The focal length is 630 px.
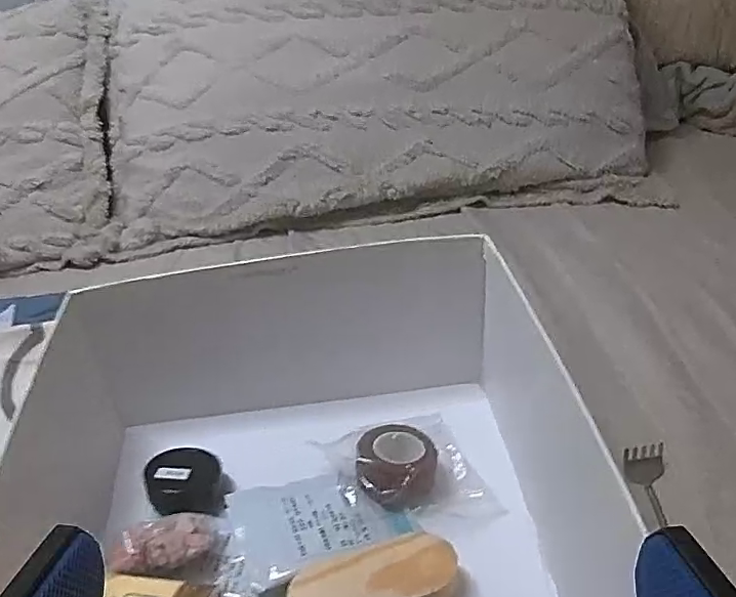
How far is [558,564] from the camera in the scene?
0.287m

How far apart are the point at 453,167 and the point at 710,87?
0.504 meters

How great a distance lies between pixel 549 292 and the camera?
1.794ft

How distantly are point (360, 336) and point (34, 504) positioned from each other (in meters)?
0.218

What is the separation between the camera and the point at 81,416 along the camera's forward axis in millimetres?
344

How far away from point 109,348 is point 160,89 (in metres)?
0.432

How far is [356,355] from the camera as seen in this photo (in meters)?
0.404

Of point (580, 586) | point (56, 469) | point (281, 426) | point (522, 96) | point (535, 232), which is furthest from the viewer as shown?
point (522, 96)

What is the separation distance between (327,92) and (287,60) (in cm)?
6.3

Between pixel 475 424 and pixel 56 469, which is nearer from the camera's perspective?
pixel 56 469

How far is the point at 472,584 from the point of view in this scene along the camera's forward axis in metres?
0.298

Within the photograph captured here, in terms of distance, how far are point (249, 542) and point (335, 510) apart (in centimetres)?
5.0

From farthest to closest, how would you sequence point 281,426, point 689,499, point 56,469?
point 281,426, point 689,499, point 56,469

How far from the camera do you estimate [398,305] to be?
1.266 ft

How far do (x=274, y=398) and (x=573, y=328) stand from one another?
9.87 inches

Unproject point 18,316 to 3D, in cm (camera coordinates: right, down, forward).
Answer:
(-32.5, 1.2, 52.7)

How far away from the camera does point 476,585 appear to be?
0.298 m

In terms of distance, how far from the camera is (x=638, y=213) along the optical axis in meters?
0.673

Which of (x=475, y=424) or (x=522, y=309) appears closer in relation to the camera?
(x=522, y=309)

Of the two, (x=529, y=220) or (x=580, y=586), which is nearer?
(x=580, y=586)

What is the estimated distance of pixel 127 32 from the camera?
0.711m

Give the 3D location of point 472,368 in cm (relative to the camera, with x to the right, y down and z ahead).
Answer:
(7.0, 4.6, 41.9)

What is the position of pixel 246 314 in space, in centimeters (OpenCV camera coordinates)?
(-7.4, 1.0, 37.9)
